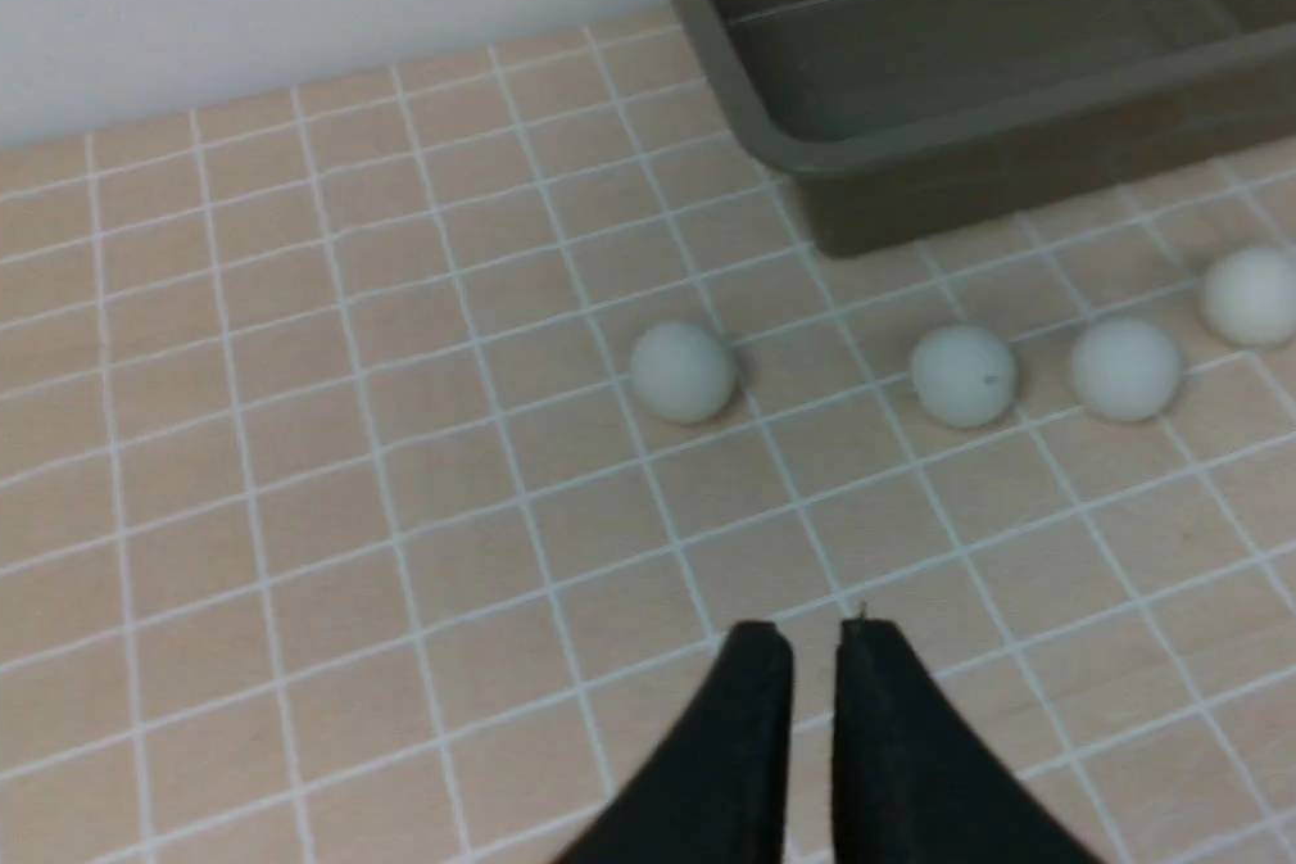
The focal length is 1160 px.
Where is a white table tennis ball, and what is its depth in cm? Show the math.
Location: (963, 365)
Edges: (911, 376), (1015, 376)
Span in pixels = 1015 − 911 = 104 px
Real span ≈ 3.7 cm
Depth = focal length × real span ÷ span in pixels = 1160 × 3.7 ÷ 104 = 41.3 cm
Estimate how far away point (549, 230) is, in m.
0.501
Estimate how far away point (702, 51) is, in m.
0.423
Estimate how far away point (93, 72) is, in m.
0.527
